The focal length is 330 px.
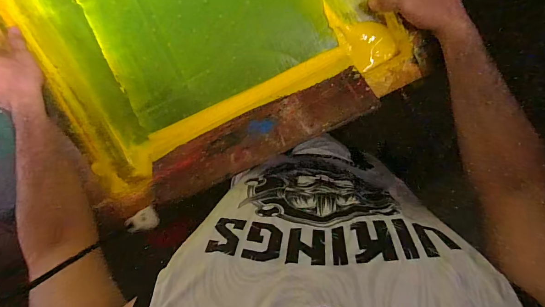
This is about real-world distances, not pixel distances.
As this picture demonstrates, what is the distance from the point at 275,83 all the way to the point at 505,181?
0.348 m

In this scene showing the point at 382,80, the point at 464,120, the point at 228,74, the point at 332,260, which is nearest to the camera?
the point at 332,260

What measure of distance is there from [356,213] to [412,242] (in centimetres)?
6.9

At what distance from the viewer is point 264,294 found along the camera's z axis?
0.261m

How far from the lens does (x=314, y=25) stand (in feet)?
1.751

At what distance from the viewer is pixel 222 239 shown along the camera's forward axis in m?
0.328

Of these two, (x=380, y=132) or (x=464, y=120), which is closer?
(x=464, y=120)

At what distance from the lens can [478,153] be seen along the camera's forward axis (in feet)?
1.459

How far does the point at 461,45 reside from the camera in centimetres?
43.2

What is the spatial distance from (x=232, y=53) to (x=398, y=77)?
10.63 inches

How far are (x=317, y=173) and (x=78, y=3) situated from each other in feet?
1.579

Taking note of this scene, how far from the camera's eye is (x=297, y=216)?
1.194 ft

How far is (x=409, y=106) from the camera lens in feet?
1.783

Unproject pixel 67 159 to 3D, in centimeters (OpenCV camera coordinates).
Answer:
(-30.9, 0.9, 49.6)

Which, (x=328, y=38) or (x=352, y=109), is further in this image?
(x=328, y=38)

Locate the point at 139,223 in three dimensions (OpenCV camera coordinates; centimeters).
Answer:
(-17.8, 9.3, 44.8)

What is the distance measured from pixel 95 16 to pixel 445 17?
1.769ft

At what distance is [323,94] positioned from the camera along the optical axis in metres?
0.507

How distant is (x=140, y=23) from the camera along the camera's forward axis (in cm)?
54.7

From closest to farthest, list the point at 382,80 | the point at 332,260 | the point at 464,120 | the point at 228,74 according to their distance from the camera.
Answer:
the point at 332,260, the point at 464,120, the point at 382,80, the point at 228,74

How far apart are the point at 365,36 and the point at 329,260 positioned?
0.380 m

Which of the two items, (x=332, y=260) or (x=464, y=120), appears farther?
(x=464, y=120)

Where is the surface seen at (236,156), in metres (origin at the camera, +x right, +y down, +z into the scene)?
(-0.057, 0.004, 0.518)
